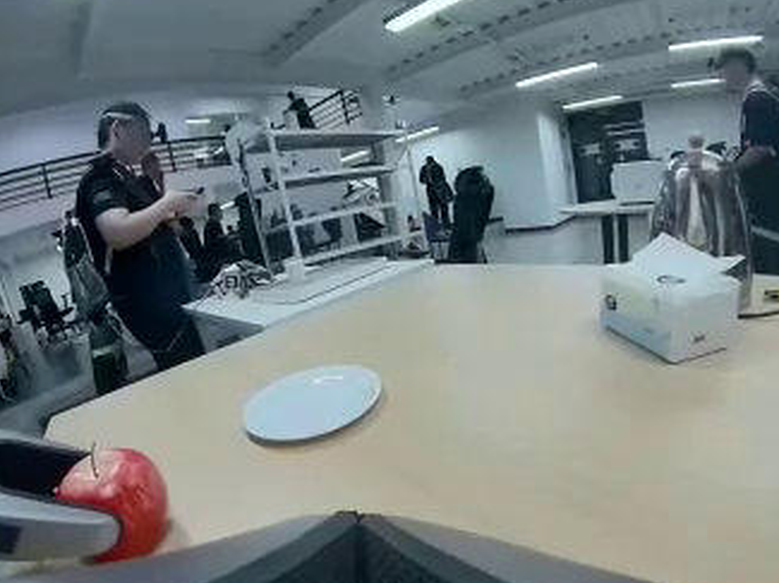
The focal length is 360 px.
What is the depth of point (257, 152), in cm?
329.5
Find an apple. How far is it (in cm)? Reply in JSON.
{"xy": [113, 481], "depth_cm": 20.1}
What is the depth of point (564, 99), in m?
4.591
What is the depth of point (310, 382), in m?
0.433
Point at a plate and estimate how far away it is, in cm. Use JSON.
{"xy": [310, 404], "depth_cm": 38.4}
